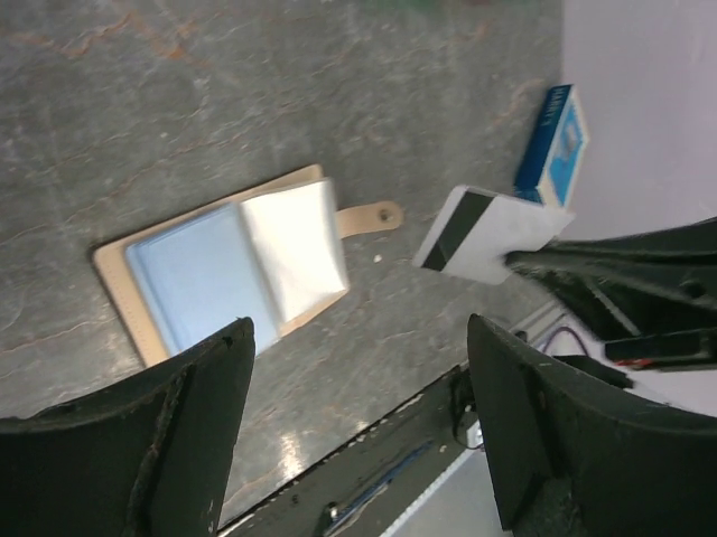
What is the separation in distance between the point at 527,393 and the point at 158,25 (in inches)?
9.97

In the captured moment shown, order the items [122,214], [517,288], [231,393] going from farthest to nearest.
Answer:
[517,288] → [122,214] → [231,393]

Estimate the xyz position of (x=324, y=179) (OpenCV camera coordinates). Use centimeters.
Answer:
(-3.0, -6.6, 32.1)

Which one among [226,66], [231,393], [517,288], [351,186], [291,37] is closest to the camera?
[231,393]

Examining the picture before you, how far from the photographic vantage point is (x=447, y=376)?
0.490m

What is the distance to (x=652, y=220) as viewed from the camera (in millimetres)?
670

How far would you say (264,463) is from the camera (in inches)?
12.30

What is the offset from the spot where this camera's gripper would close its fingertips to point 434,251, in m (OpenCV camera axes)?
(0.038, -0.029, 0.081)

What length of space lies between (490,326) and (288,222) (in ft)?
0.623

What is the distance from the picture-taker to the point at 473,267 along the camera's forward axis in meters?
0.236

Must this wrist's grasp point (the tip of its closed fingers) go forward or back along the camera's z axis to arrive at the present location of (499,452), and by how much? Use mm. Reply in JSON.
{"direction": "back", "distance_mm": 36}

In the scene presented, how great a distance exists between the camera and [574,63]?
2.246 ft

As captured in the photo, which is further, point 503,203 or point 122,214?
point 122,214

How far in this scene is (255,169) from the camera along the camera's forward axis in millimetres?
283

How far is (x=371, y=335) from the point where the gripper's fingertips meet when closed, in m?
0.241

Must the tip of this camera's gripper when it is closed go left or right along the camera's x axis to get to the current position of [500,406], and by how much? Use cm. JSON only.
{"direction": "right", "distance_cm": 3.7}

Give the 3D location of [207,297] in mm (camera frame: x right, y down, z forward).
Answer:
(-94, 16, 261)

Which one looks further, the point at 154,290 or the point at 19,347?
the point at 154,290

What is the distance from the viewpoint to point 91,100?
8.31 inches

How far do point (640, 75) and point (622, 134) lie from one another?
0.084 metres

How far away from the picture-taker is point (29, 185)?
197 millimetres

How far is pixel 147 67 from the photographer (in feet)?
0.749

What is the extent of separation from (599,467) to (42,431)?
0.248ft

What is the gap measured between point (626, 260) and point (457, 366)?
1.055 feet

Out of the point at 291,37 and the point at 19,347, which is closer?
the point at 19,347

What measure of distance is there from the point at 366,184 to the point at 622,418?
31.7cm

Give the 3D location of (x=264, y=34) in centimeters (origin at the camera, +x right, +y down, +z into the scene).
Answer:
(-6.4, -15.1, 27.9)
